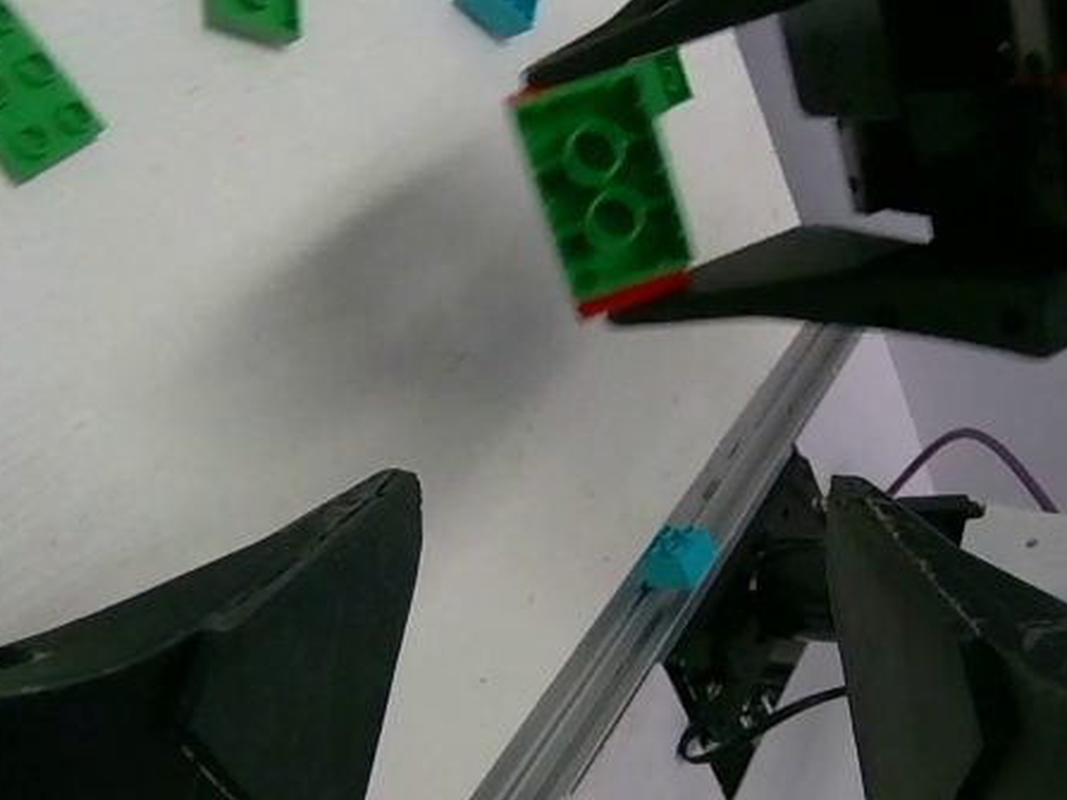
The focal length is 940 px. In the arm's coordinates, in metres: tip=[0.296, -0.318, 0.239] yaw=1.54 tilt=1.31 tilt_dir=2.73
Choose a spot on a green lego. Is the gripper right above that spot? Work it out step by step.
Green lego: at (605, 192)
Going straight down, the gripper lands at: (27, 540)
Gap right in the picture ≈ 0.039 m
Gap up in the picture ≈ 0.076 m
Picture right, in the arm's axes = (cos(yaw), sin(yaw)) = (cos(1.54), sin(1.54)) = (0.031, 1.000)
Picture up, in the arm's axes = (-sin(yaw), cos(yaw)) = (-1.000, 0.031)
Move = gap right × picture right + gap up × picture up = 0.039 × (0.031, 1.000) + 0.076 × (-1.000, 0.031) = (-0.075, 0.041) m
New position = tip + move = (0.296, -0.318) + (-0.075, 0.041) = (0.221, -0.277) m
Distance to move = √((-0.075)² + 0.041²) = 0.085 m
Lined up (within 0.02 m)? 0.085 ≥ 0.02, so no
